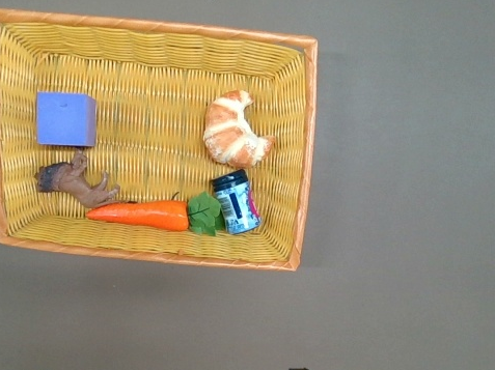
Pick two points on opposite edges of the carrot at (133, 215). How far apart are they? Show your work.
True size ≈ 14.1 cm
Opposite edges: (86, 215), (187, 215)
Size in the image = 187 - 86 = 101 px
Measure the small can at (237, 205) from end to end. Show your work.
True size ≈ 8.0 cm
Opposite edges: (227, 174), (246, 232)
Size in the image = sqrt((246 - 227)^2 + (232 - 174)^2) = 61 px
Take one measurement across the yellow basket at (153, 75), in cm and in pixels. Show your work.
True size ≈ 28.4 cm
Opposite edges: (135, 258), (154, 22)
Size in the image = sqrt((154 - 135)^2 + (258 - 22)^2) = 237 px
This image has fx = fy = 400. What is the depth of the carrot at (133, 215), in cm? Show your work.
Depth = focal length * true size / size in the image = 400 * 14.1 / 101 = 55.8 cm
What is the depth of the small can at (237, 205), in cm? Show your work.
Depth = focal length * true size / size in the image = 400 * 8.0 / 61 = 52.5 cm
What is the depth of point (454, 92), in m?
0.538
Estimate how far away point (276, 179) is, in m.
0.546
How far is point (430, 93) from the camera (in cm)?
53.9
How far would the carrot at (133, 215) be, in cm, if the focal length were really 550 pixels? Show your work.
Depth = focal length * true size / size in the image = 550 * 14.1 / 101 = 76.8 cm
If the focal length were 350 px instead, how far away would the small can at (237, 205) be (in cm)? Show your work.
Depth = focal length * true size / size in the image = 350 * 8.0 / 61 = 45.9 cm
